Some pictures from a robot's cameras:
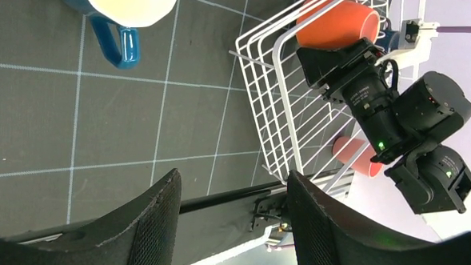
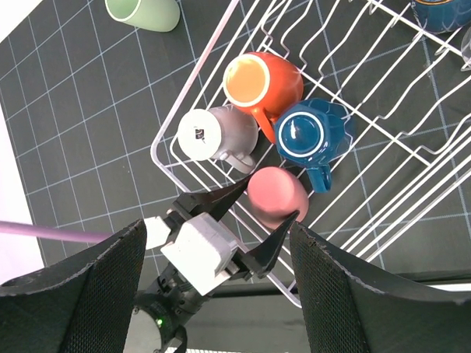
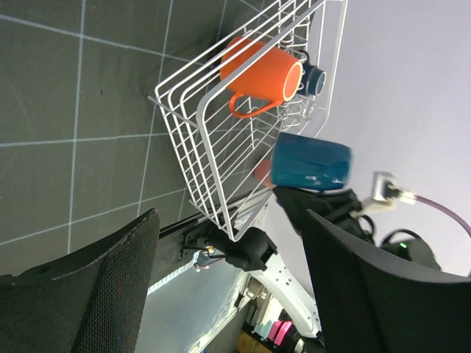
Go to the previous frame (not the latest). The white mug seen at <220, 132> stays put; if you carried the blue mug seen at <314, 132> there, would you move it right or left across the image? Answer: left
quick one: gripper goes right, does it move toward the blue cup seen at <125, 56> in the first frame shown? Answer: nope
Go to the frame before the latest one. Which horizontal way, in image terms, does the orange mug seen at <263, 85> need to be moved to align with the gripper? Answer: left
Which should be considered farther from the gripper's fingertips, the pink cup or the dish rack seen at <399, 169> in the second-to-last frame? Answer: the dish rack
